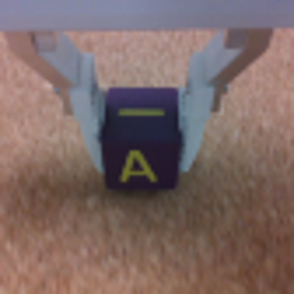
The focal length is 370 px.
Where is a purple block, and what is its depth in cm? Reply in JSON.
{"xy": [141, 134], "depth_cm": 16.1}
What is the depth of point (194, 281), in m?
0.15
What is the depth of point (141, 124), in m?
0.16
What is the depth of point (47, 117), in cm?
22.1
